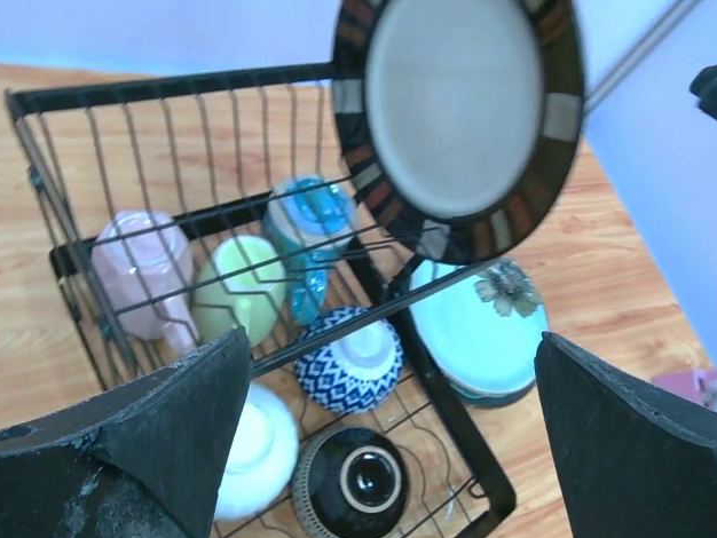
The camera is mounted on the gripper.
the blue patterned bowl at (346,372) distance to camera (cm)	47
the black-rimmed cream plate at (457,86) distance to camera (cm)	32
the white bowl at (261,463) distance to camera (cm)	39
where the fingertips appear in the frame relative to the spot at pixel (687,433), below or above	above
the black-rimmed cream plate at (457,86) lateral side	right
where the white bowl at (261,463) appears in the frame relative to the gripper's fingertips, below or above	below
